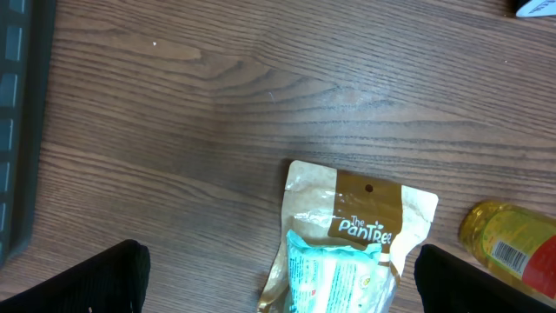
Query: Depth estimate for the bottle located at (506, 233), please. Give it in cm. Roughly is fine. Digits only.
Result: 23
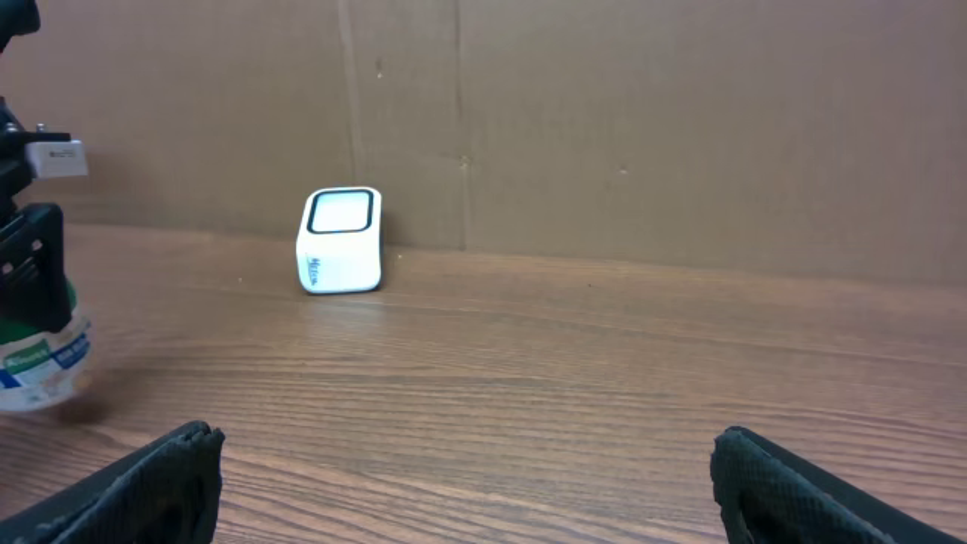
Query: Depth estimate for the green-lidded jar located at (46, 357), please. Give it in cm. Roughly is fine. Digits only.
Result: 31
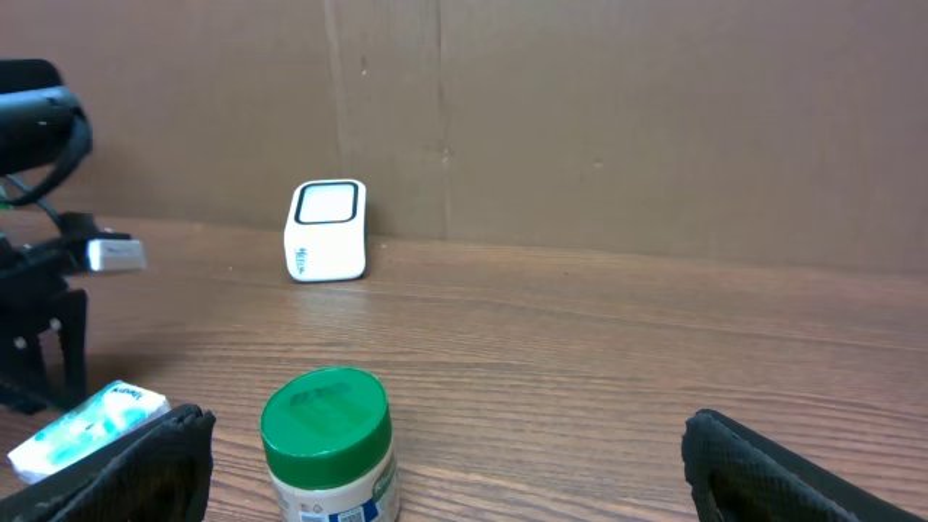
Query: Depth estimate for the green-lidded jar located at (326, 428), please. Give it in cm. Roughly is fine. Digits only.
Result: 23
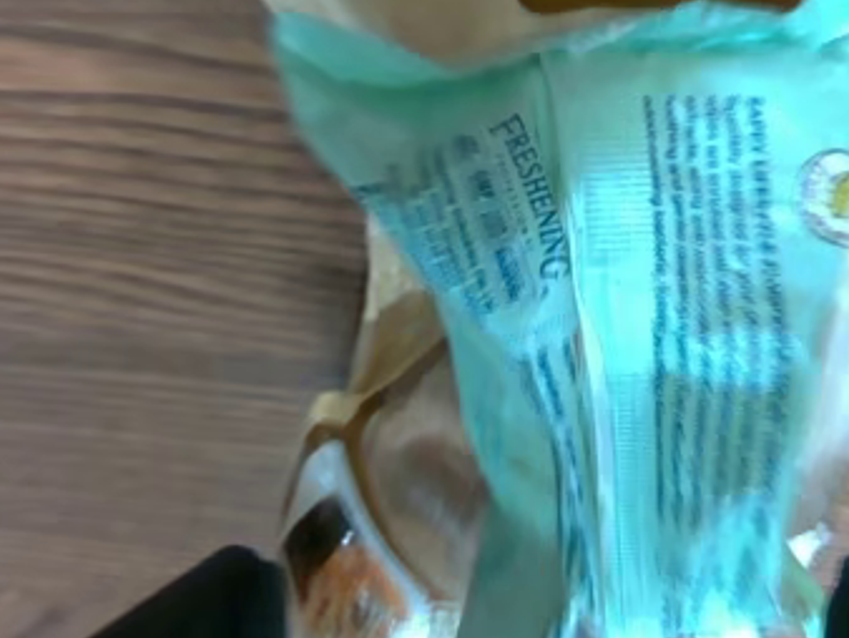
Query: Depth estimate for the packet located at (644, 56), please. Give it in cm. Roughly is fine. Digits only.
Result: 10
